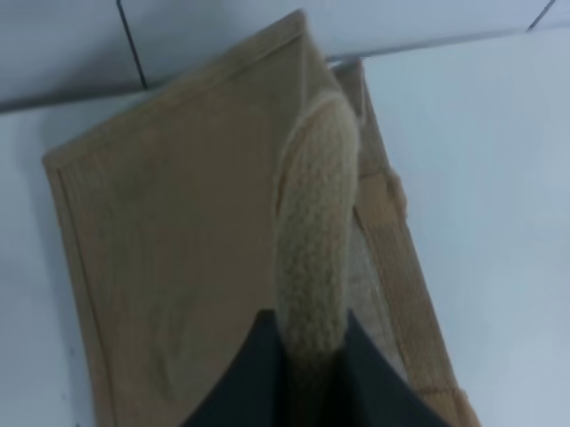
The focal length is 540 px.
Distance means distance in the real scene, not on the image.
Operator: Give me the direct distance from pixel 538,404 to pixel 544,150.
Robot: The direct distance between pixel 538,404 and pixel 544,150 works out to 23.8 centimeters.
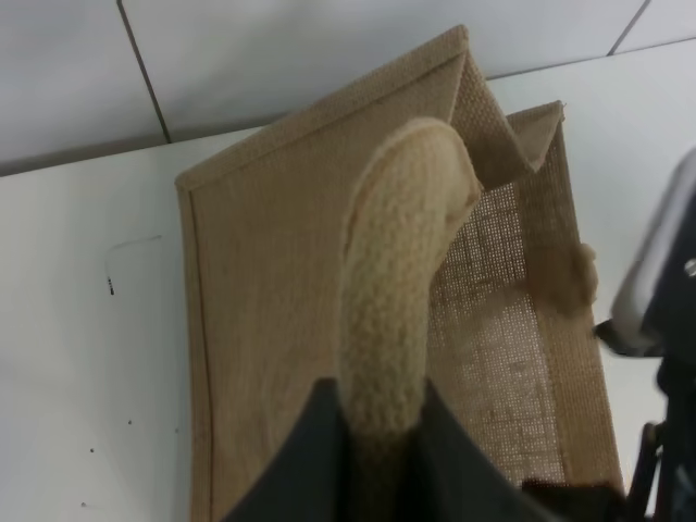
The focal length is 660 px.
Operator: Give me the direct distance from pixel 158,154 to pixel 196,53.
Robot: The direct distance between pixel 158,154 and pixel 196,53 works out to 11.4 centimeters.
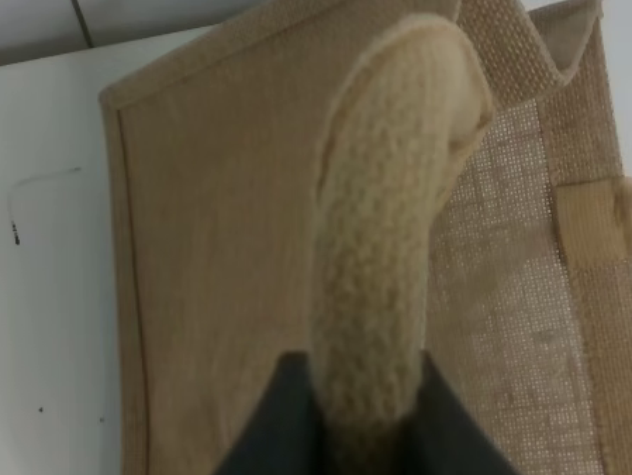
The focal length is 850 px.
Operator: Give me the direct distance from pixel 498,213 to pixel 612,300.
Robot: The direct distance between pixel 498,213 and pixel 612,300 works out to 7.3 centimeters.
